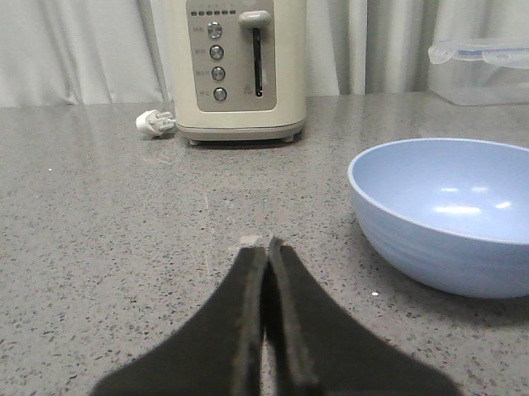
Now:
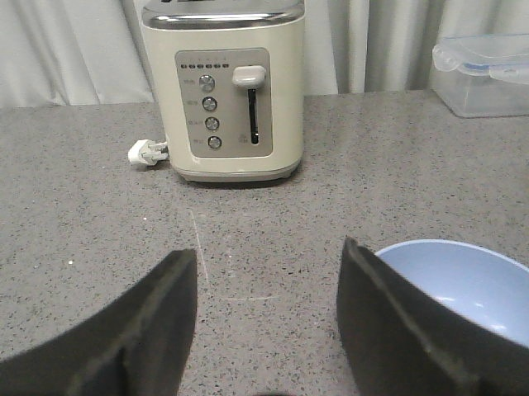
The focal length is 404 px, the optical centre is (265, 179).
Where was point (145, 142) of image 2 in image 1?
[153, 111]
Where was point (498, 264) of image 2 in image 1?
[502, 154]
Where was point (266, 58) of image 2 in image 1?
[270, 4]
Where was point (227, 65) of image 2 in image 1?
[234, 12]
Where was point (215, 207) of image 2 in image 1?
[219, 162]
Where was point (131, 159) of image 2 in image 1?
[138, 126]
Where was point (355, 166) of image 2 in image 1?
[357, 135]
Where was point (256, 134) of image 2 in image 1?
[260, 86]
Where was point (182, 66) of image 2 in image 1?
[192, 13]
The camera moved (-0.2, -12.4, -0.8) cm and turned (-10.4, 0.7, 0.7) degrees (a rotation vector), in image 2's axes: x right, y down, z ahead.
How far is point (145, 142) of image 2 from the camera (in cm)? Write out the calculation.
In image 1: (153, 111)
Lens distortion: small
With the camera's turn undone = (153, 111) rotated by (10.4, -0.7, -0.7) degrees = (141, 33)
Shift in y = 33 − 142 = -109 px
Pixels from centre = 33 − 179 = -146 px
Depth = (focal length × move down − pixels from centre × move ahead) / shift = (404 × (-12.4) − (-146) × (-0.8)) / (-109) = (-5009.6 − 116.8) / (-109) = -5126.4 / (-109) = 47.0 cm
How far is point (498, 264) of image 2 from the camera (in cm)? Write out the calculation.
In image 1: (502, 154)
Lens distortion: small
With the camera's turn undone = (502, 154) rotated by (10.4, -0.7, -0.7) degrees = (501, 76)
Shift in y = 76 − 264 = -188 px
Pixels from centre = 76 − 179 = -103 px
Depth = (focal length × move down − pixels from centre × move ahead) / shift = (404 × (-12.4) − (-103) × (-0.8)) / (-188) = (-5009.6 − 82.4) / (-188) = -5092 / (-188) = 27.1 cm
